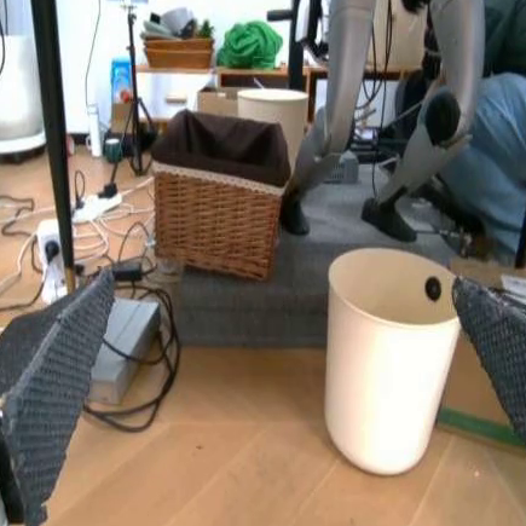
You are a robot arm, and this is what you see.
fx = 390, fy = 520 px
depth of the plain cream bin @ (389, 353): 594 millimeters.
the plain cream bin @ (389, 353) measured width: 200 millimeters.
